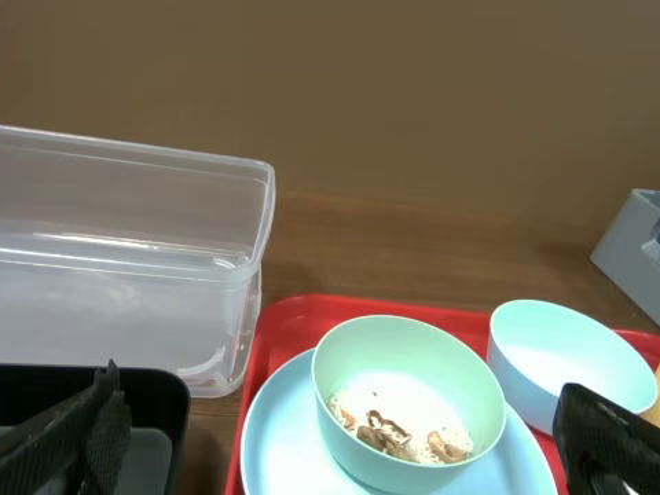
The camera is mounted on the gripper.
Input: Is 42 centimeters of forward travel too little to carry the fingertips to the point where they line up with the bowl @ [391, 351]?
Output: No.
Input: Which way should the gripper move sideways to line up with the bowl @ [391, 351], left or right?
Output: Right.
